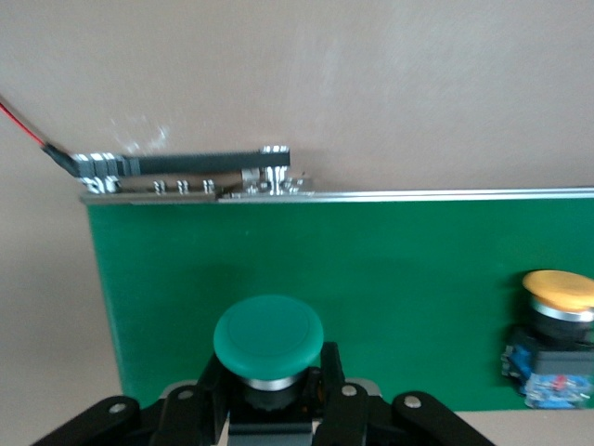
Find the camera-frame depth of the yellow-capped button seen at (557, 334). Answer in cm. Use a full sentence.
The distance from the camera to the yellow-capped button seen at (557, 334) is 20.8 centimeters.
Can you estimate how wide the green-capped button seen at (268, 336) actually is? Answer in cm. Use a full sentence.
Measured across, the green-capped button seen at (268, 336) comes to 4.0 centimeters.
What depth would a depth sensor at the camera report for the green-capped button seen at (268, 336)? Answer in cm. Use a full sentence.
From where the picture was taken, the green-capped button seen at (268, 336) is about 13.0 centimeters away.
